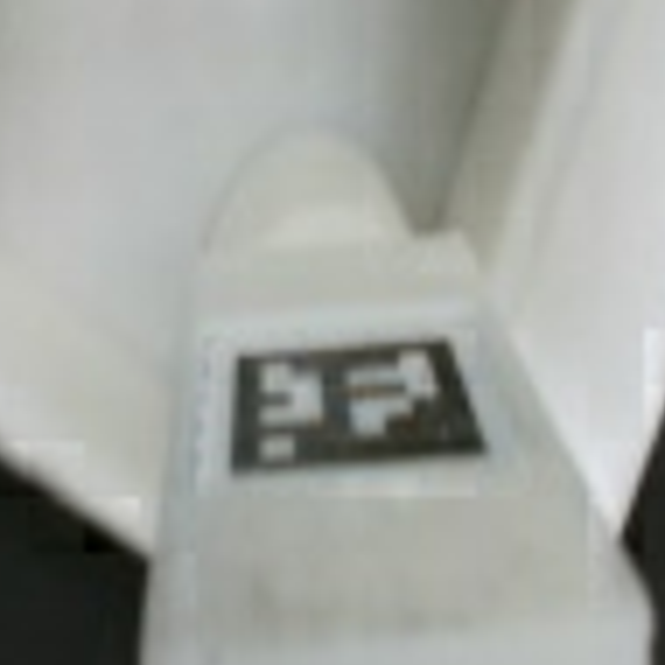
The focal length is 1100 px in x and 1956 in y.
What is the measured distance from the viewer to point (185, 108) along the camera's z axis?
0.502 ft

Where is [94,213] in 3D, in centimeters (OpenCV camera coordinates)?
(-3.3, -0.9, 15.4)

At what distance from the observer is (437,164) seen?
15.8 cm

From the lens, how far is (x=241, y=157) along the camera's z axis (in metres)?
0.155

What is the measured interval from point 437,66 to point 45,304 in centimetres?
5.8

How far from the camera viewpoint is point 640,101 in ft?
0.432

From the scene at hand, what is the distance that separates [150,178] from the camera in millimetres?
154

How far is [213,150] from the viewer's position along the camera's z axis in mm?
154

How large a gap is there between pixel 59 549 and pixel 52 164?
34mm

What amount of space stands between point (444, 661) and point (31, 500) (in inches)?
4.28

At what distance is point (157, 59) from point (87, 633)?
5.1cm

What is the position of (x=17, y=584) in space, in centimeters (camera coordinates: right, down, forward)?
(-4.7, 2.1, 16.5)

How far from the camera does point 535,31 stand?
0.475 ft

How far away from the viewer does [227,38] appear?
0.152 metres

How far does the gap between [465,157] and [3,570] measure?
76mm

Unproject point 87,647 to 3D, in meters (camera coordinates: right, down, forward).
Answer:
(-0.037, 0.027, 0.168)

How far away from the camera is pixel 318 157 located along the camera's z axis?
15.3cm
